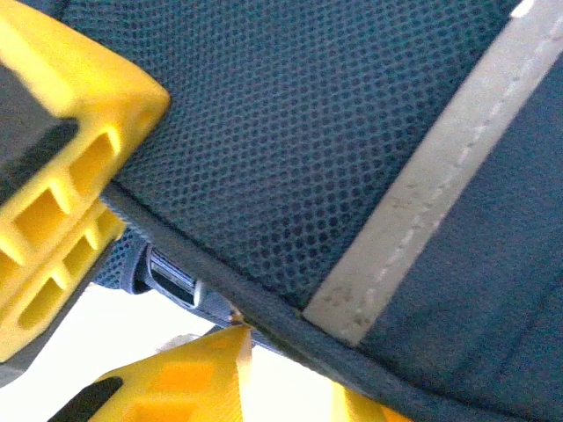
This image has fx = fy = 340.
**Question:** Let me know the depth of the navy fabric at (x=468, y=329).
**Answer:** 5.4 cm

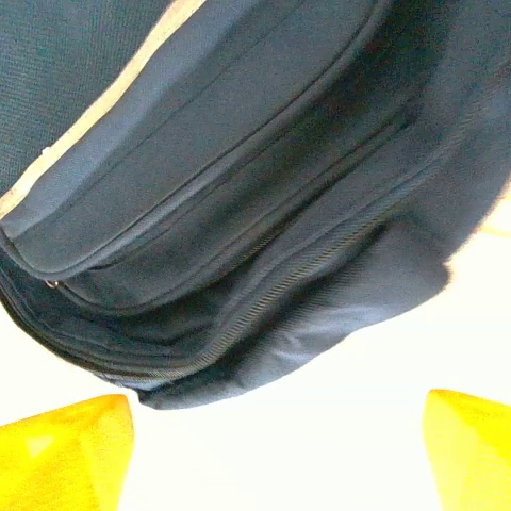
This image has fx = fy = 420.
**Question:** Let me know the depth of the bag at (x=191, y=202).
**Answer:** 16.9 cm

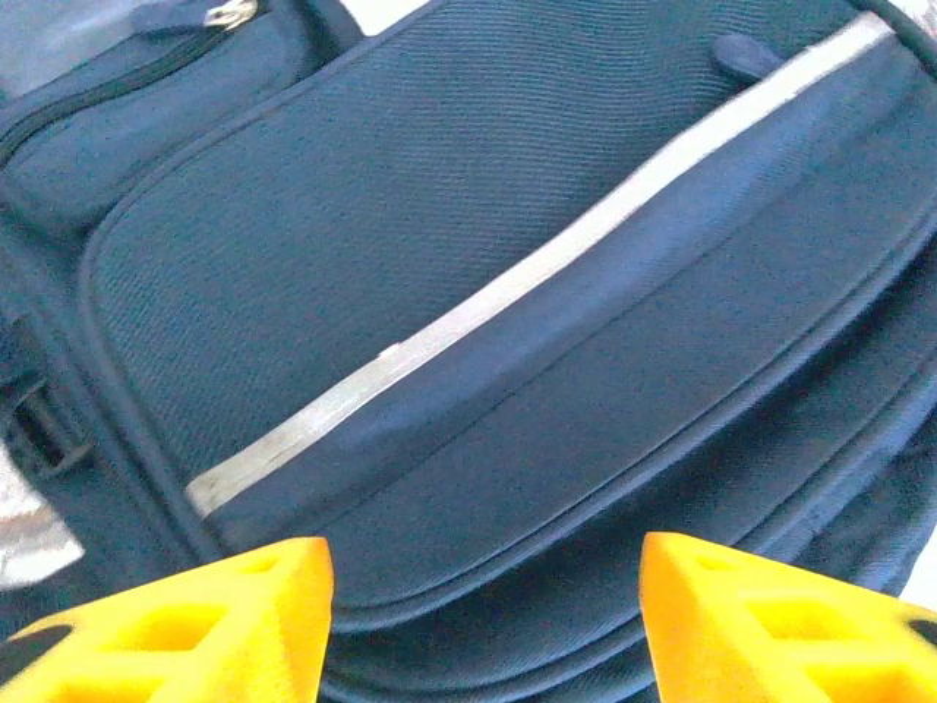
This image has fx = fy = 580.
**Question:** Let me know the depth of the zipper at (x=173, y=59).
**Answer:** 19.1 cm

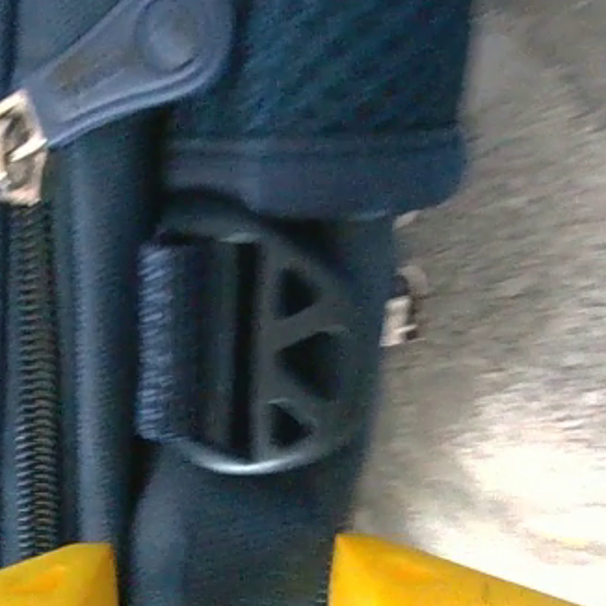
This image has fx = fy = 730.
**Question:** Let me know the depth of the bag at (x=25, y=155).
**Answer:** 9.8 cm

